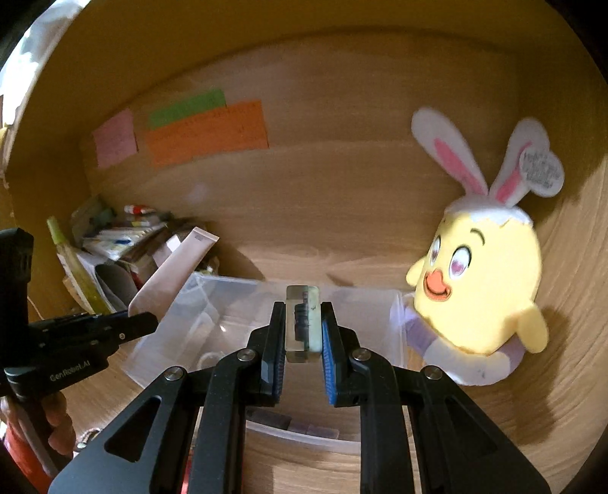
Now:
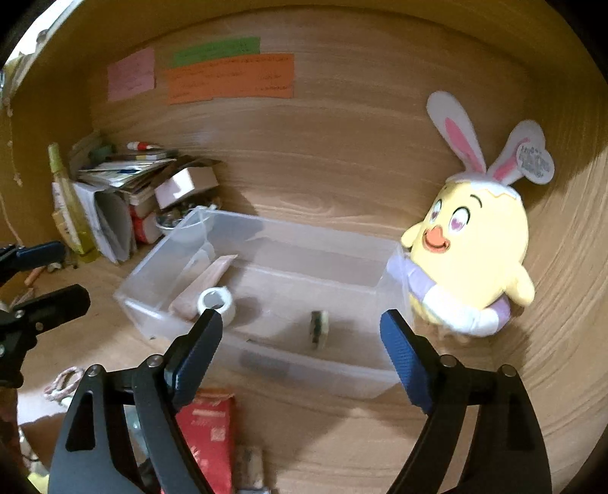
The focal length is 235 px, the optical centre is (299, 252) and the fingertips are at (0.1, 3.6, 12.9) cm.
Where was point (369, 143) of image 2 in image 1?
[356, 182]
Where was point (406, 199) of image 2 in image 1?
[406, 234]
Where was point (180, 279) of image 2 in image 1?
[187, 341]
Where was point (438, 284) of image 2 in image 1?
[440, 336]
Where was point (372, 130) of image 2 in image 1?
[357, 167]
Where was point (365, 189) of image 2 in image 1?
[361, 231]
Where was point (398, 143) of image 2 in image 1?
[387, 177]
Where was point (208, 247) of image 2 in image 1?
[210, 310]
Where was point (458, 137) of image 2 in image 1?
[452, 158]
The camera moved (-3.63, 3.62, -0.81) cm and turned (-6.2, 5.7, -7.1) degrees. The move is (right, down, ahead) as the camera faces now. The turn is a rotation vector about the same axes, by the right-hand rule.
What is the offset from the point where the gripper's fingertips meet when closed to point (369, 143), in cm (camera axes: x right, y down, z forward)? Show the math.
Match in image 1: (356, 182)
Lens distortion: too large to triangulate
Depth ≈ 27.1 cm
Right of the camera ≈ 9.0 cm
Down from the camera ≈ -14.0 cm
Offset = (right, down, depth) − fingertips = (9.0, -14.0, 27.1) − (0.1, 3.6, 12.9) = (8.9, -17.6, 14.2) cm
Would the fingertips close on that exact spot? no
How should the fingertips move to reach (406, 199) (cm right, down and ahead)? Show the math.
Match in image 1: (406, 234)
Lens distortion: too large to triangulate
Depth ≈ 30.3 cm
Right of the camera ≈ 15.1 cm
Down from the camera ≈ -7.5 cm
Offset = (right, down, depth) − fingertips = (15.1, -7.5, 30.3) − (0.1, 3.6, 12.9) = (15.0, -11.1, 17.4) cm
Would the fingertips close on that exact spot? no
